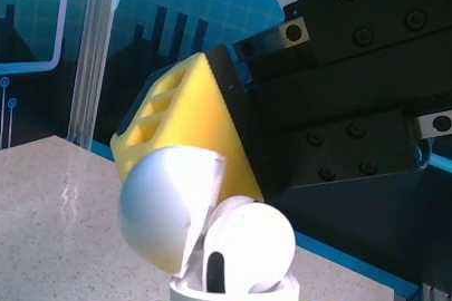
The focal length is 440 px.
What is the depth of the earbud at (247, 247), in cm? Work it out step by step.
Physical size ≈ 1.5 cm
Edge pixels: (204, 247), (295, 247)
Apparent size = 295 - 204 = 91 px
Distance = focal length · physical size / apparent size = 440 · 1.5 / 91 = 7.3 cm
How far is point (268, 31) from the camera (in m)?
0.160
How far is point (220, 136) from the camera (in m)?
0.141
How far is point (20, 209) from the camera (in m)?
0.624
